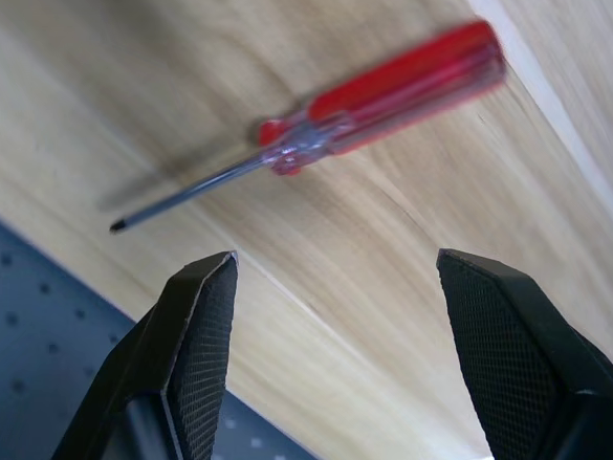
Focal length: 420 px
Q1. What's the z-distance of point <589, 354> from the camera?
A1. about 6 centimeters

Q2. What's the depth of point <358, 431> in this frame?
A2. about 27 centimeters

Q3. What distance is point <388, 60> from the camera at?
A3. about 13 centimeters

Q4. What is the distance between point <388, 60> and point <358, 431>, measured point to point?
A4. about 23 centimeters

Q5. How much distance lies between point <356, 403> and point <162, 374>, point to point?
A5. about 22 centimeters

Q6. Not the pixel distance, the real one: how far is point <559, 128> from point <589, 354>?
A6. about 10 centimeters

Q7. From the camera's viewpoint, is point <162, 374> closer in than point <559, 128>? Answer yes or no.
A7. yes

